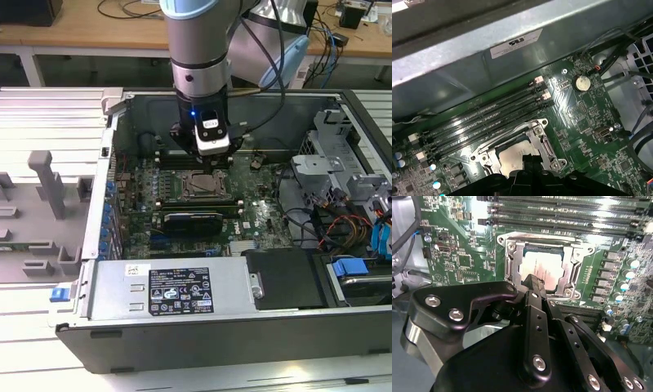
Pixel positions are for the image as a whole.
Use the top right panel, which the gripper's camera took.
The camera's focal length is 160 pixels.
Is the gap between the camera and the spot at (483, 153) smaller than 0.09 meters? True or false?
false

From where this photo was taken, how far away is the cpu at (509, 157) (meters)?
about 0.19 meters

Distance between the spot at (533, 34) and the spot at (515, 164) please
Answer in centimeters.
about 15 centimeters

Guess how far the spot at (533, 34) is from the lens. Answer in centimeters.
about 9 centimeters

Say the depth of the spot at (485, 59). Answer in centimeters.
about 9 centimeters

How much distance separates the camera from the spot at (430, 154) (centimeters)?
about 17 centimeters

